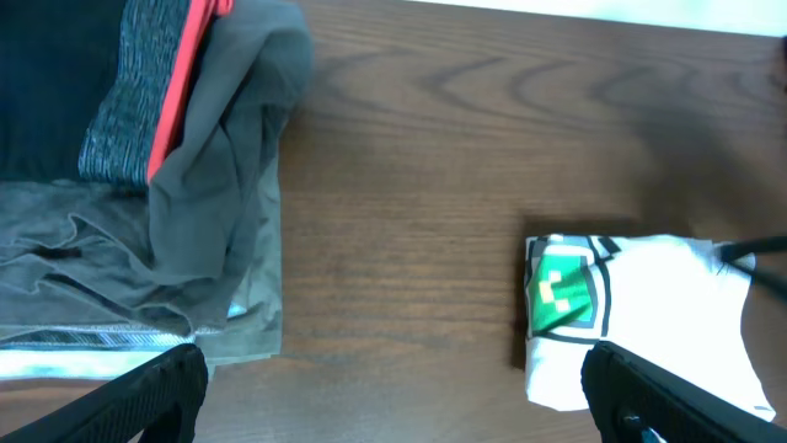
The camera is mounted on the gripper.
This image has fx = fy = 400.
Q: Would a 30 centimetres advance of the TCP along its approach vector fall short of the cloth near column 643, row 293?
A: No
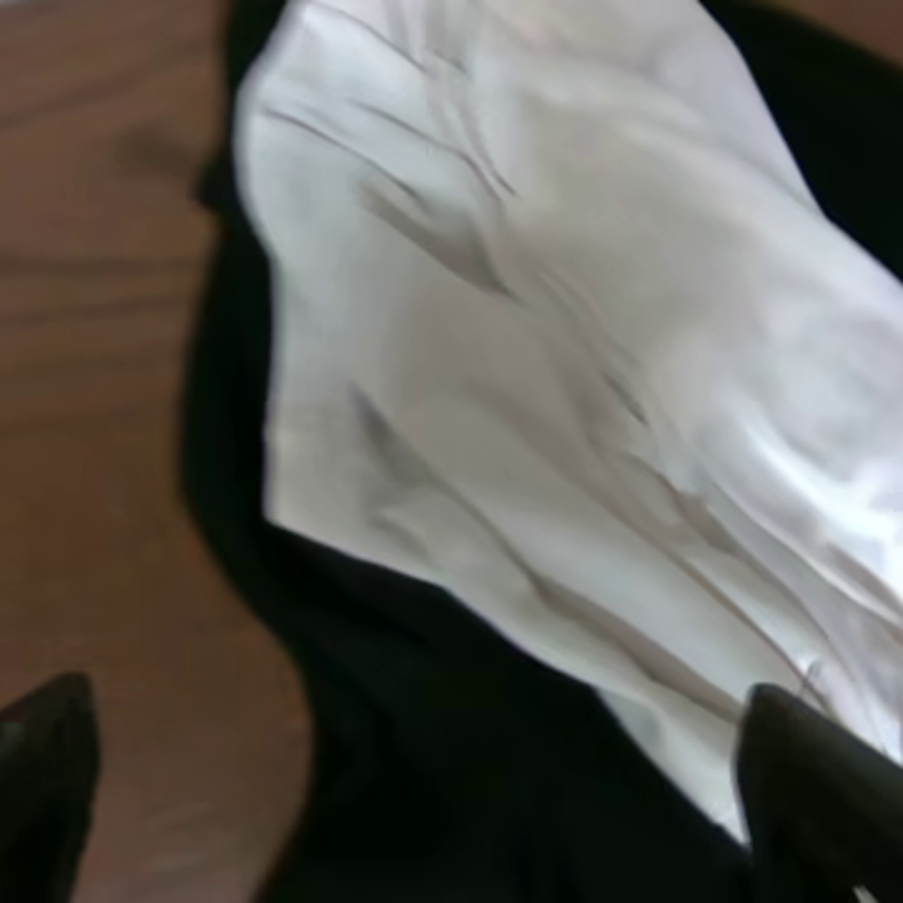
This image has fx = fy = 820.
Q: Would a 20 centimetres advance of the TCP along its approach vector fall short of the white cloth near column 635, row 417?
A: No
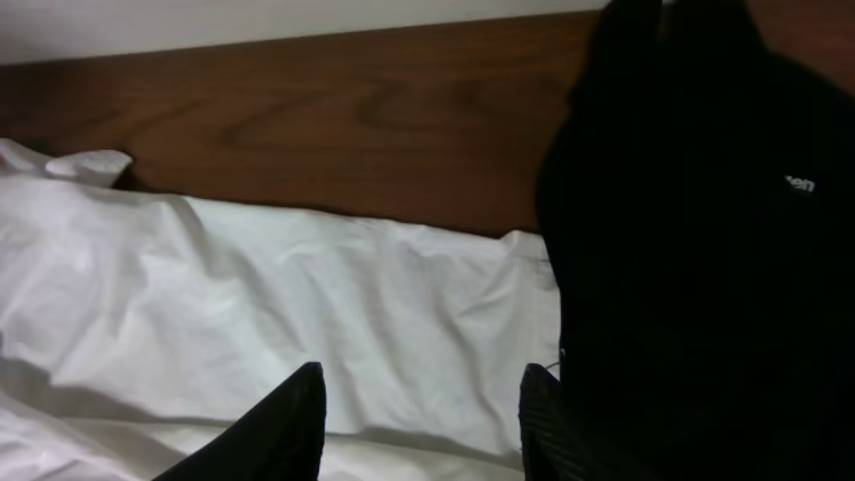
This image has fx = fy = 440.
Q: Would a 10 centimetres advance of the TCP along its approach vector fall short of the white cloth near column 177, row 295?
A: Yes
